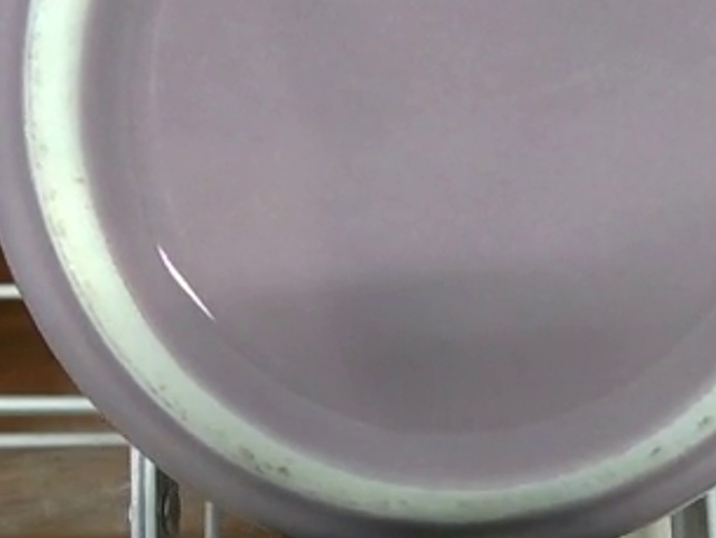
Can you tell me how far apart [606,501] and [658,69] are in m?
0.04

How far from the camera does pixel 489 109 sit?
0.09 metres

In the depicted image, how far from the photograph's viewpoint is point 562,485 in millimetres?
78

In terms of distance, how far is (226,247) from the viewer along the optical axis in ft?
0.28

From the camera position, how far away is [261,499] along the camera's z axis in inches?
3.19

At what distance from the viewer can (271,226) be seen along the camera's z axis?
0.09 m

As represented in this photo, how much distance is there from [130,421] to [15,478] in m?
0.14

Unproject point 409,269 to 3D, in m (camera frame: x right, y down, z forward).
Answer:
(0.005, 0.000, 0.084)

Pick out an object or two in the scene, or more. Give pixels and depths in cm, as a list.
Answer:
- cup (442, 156): 8.5 cm

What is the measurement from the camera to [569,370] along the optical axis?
3.18 inches

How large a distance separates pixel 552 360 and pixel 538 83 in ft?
0.08

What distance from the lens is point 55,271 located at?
8.5 cm

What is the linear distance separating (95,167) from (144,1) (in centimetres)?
1.6

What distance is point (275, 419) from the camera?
0.08 meters

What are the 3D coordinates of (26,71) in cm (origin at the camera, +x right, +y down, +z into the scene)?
(-2.9, -1.7, 8.6)
